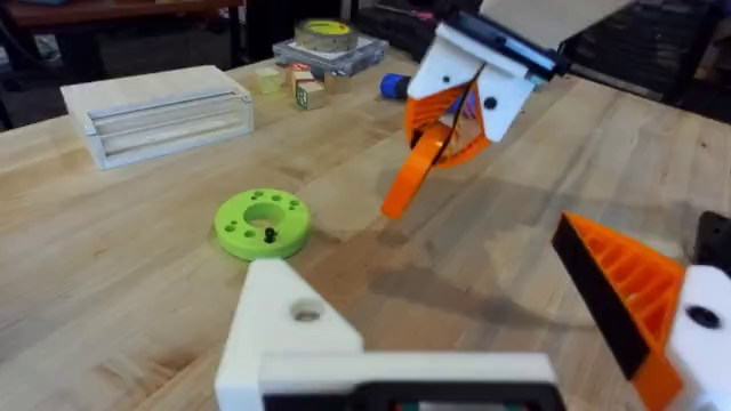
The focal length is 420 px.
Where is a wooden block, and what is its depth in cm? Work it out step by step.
Location: (311, 91)
Endpoints: (296, 95), (326, 95)
Size in the image = 326 - 296 = 30 px
Actual size ~ 4.3 cm
Distance = focal length * actual size / size in the image = 420 * 4.3 / 30 = 60.2 cm
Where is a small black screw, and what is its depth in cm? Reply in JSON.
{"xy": [491, 102], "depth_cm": 32.9}
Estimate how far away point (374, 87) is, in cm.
71.4
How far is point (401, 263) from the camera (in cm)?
39.2
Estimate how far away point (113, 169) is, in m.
0.453
